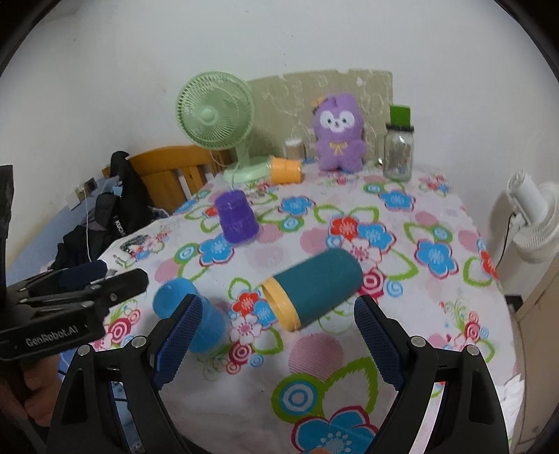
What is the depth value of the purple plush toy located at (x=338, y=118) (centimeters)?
Approx. 48.1 cm.

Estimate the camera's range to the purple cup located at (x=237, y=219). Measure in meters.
Approx. 0.347 m.

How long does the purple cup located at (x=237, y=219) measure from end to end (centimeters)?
Approx. 9.1 cm.

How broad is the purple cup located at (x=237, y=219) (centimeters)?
Approx. 5.8 cm.

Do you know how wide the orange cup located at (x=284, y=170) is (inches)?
Approx. 3.0 in.

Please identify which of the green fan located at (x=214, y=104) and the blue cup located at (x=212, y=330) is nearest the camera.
The blue cup.

